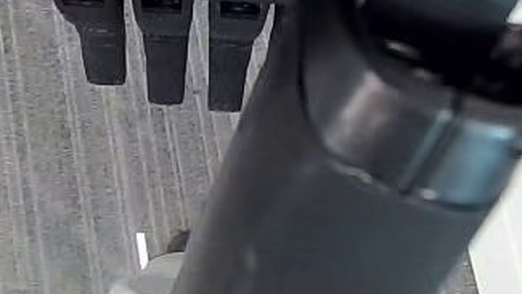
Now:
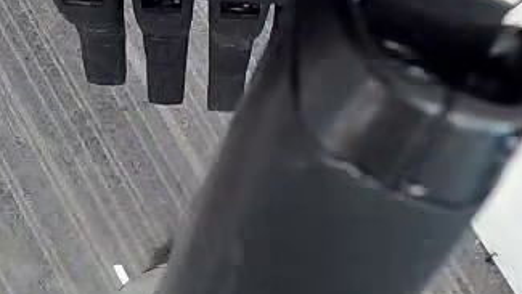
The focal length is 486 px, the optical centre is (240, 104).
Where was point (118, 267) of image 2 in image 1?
[140, 235]
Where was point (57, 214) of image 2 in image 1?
[102, 166]
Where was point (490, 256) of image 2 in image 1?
out of view
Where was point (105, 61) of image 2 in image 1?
on the gripper
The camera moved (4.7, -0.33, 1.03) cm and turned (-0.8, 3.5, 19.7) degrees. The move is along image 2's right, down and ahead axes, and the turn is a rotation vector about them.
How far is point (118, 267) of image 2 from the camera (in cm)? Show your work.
Same point in image 1: (140, 235)
Lens distortion: small
With the camera's turn undone = (140, 235) rotated by (0.8, -3.5, -19.7) degrees = (159, 261)
Disparity in x = 159 - 118 = 41 px
Pixels from centre = 159 - 240 = -81 px
Depth = (focal length × move right - pixels from centre × move ahead) / disparity = (486 × 4.7 - (-81) × 1.03) / 41 = (2284.2 - (-83.43)) / 41 = 2367.63 / 41 = 57.7 cm
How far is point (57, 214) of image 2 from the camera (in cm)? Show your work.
Same point in image 1: (102, 166)
Lens distortion: small
With the camera's turn undone = (102, 166) rotated by (0.8, -3.5, -19.7) degrees = (99, 209)
Disparity in x = 99 - 57 = 42 px
Pixels from centre = 99 - 240 = -141 px
Depth = (focal length × move right - pixels from centre × move ahead) / disparity = (486 × 4.7 - (-141) × 1.03) / 42 = (2284.2 - (-145.23)) / 42 = 2429.43 / 42 = 57.8 cm
